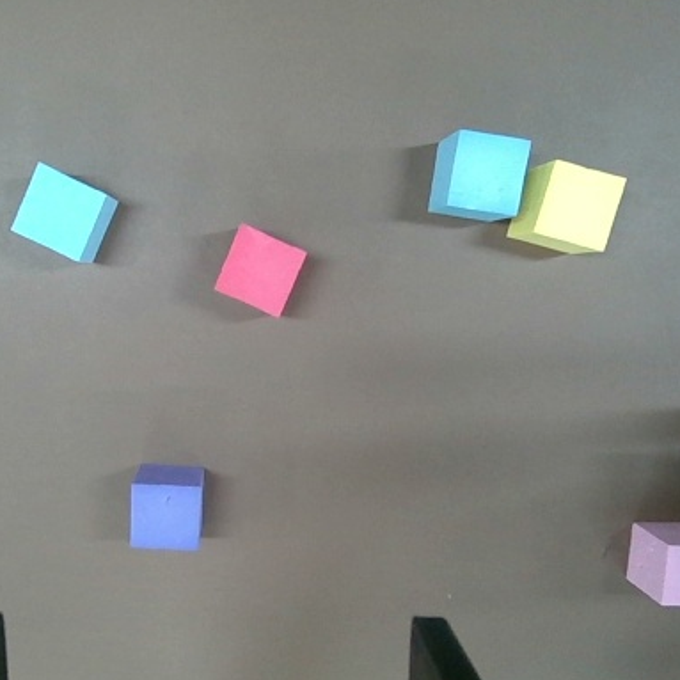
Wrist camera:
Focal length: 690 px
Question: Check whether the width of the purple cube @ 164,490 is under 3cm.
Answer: no

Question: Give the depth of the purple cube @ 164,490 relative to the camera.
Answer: 59.8cm.

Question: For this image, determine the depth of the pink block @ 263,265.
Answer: Estimated at 56.3cm.

